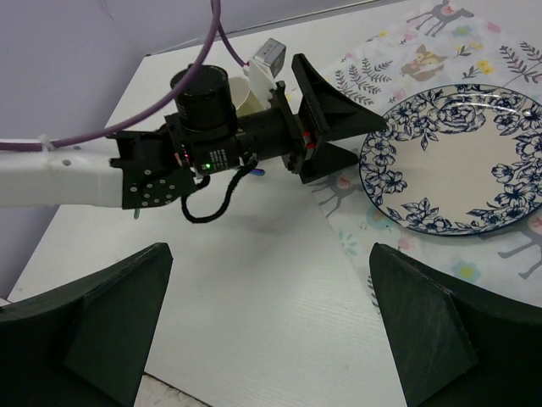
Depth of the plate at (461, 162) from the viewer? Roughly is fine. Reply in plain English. 0.40m.
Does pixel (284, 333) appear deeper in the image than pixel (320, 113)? Yes
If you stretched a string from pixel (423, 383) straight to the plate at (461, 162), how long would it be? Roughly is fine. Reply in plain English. The distance is about 0.37m.
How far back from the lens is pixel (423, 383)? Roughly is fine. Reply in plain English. The camera is 0.10m from pixel (423, 383).
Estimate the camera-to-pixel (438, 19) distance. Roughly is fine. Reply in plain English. It's 0.53m away.
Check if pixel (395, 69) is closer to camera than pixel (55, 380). No
